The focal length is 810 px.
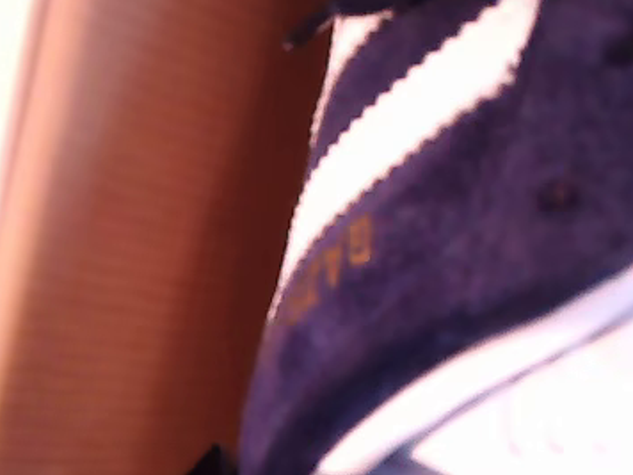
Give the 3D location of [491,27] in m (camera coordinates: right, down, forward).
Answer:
(0.018, -0.021, 0.087)

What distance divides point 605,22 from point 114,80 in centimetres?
9.4

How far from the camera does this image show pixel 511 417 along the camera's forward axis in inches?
3.21

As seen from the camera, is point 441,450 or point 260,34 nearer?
point 441,450

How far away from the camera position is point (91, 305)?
0.155 metres

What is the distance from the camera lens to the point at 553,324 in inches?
3.03

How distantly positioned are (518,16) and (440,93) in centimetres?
1.0

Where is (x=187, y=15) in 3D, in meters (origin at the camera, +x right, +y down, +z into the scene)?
(-0.025, -0.043, 0.157)

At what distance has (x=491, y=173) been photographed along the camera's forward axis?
0.276 feet

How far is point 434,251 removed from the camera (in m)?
0.084

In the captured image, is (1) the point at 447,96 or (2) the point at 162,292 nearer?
(1) the point at 447,96

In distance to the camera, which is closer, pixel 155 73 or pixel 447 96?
pixel 447 96

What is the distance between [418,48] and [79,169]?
8.0 cm

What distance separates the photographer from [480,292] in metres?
0.080

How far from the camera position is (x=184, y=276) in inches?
6.67

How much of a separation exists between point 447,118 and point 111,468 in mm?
112

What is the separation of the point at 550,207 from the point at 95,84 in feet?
0.313

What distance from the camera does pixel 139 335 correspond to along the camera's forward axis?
0.537 ft

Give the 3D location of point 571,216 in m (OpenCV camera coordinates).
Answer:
(0.024, -0.002, 0.079)

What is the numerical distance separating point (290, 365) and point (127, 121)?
0.081m

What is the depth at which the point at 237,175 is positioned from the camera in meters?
0.175
